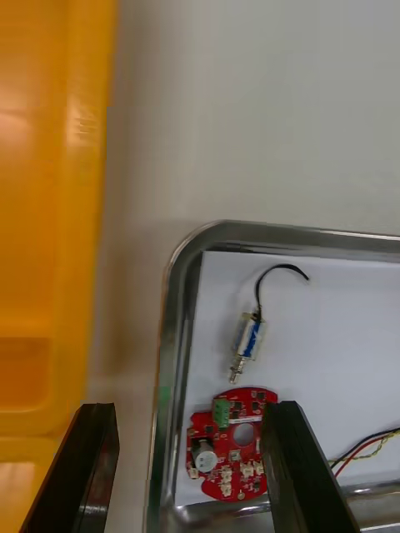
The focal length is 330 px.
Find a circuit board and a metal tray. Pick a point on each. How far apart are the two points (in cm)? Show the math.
Circuit board: pixel (227, 446), depth ≈ 25.0 cm
Metal tray: pixel (372, 505), depth ≈ 29.1 cm
Offset across the image ≈ 15.6 cm
Depth offset = 29.1 − 25.0 = 4.1 cm
Distance = √(offset across the image² + depth offset²) = √(15.6² + 4.1²) = 16.1 cm
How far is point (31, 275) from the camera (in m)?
0.204
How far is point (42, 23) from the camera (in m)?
0.178
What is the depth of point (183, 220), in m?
0.219
